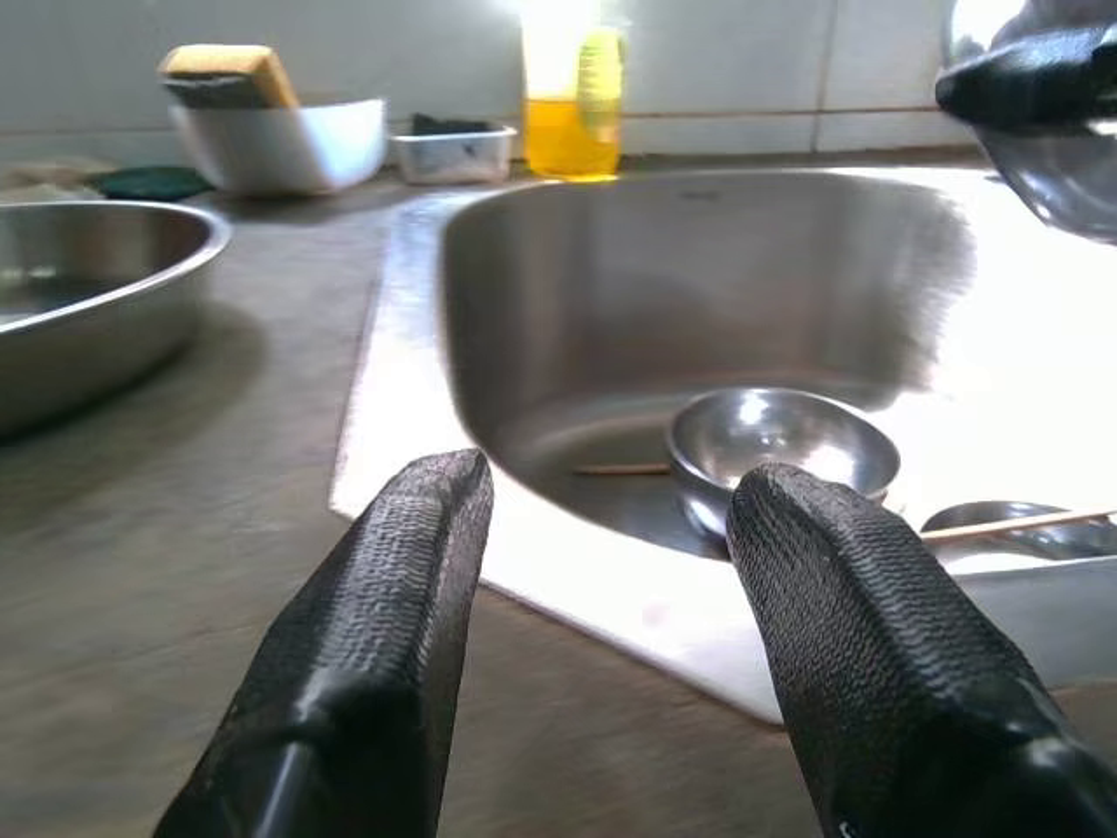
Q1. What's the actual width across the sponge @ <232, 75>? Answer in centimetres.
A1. approximately 3.3 cm

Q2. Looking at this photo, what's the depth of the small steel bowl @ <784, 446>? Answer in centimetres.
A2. approximately 48.3 cm

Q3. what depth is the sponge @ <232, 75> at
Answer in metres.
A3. approximately 0.399 m

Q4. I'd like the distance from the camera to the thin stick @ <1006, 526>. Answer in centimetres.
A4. approximately 42.5 cm

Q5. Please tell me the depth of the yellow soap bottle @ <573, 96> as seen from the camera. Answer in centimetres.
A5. approximately 48.5 cm

